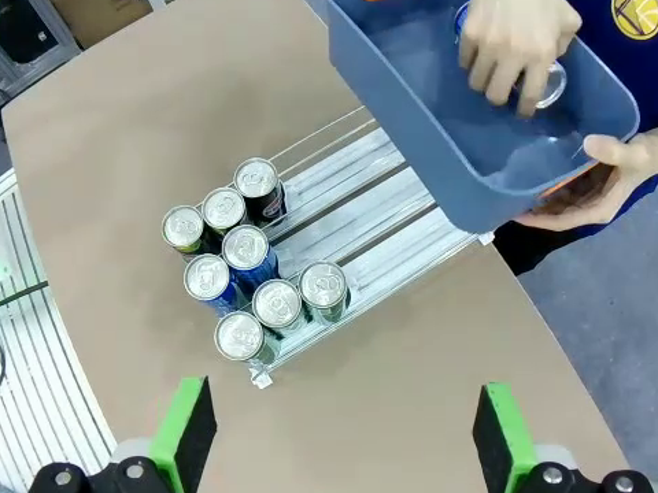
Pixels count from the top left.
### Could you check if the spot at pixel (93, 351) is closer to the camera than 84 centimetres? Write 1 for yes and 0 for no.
1

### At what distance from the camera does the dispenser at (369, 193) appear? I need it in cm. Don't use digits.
sixty-nine centimetres

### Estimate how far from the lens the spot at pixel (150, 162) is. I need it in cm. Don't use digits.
seventy-three centimetres

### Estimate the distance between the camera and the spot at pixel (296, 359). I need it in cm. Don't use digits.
sixty-four centimetres

